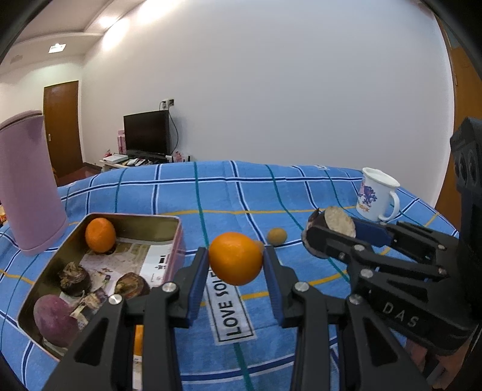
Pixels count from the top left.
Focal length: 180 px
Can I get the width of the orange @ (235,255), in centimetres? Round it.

4 cm.

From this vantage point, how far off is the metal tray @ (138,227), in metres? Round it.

0.22 m.

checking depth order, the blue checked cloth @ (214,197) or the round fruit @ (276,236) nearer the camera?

The round fruit.

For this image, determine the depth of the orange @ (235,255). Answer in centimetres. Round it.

11 cm.

